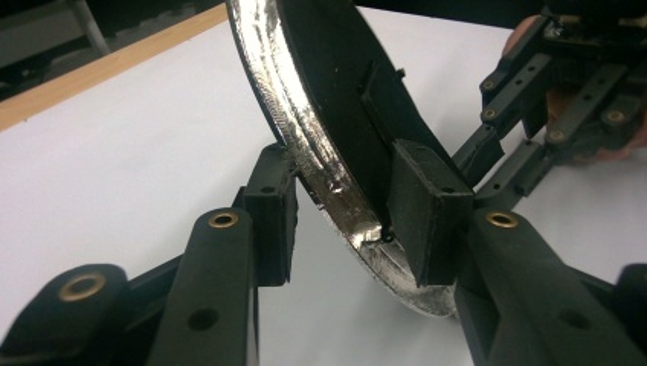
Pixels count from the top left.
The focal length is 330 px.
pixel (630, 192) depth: 22.8 centimeters.
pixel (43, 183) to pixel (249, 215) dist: 24.5 centimeters.
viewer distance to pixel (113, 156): 26.0 centimeters.
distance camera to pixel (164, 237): 20.5 centimeters.
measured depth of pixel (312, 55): 10.3 centimeters.
